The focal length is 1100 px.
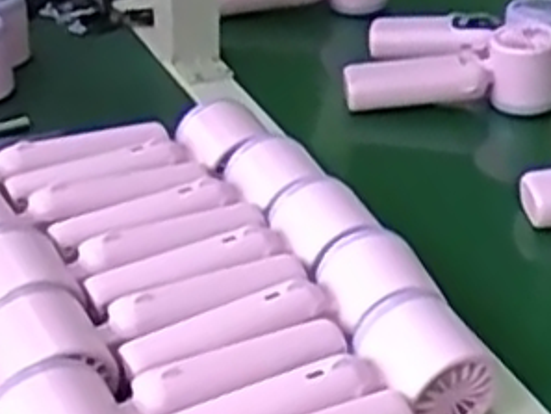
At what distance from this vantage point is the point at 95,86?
89.3 centimetres

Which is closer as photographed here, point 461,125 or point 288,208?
point 288,208

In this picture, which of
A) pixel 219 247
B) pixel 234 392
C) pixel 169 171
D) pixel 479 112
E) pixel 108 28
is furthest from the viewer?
pixel 108 28

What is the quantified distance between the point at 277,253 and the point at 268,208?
0.041 metres

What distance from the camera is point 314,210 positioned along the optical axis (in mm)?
613

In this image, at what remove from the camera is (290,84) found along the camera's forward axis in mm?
1052

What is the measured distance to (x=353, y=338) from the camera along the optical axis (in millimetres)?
531

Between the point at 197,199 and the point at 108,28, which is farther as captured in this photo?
the point at 108,28

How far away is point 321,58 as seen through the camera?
1047mm

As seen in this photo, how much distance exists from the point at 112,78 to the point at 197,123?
0.695 ft

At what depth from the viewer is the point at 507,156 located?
865 millimetres

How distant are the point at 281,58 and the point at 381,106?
20.1 centimetres

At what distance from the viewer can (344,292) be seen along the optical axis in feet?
1.874

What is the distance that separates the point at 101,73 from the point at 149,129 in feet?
0.741

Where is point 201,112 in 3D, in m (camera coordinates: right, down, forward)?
(-0.047, -0.060, 0.710)

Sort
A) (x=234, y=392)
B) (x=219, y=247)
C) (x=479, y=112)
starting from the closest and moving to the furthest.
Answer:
(x=234, y=392) < (x=219, y=247) < (x=479, y=112)

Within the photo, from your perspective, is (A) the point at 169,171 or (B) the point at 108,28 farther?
(B) the point at 108,28

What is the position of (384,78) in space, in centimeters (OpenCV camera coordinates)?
(8.3, -9.6, 82.7)

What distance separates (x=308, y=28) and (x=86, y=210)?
1.452 feet

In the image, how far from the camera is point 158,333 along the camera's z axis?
1.755 ft

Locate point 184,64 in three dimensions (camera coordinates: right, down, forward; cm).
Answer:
(-7.1, -11.2, 87.3)

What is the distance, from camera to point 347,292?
57.1 centimetres

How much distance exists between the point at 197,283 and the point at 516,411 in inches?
6.88
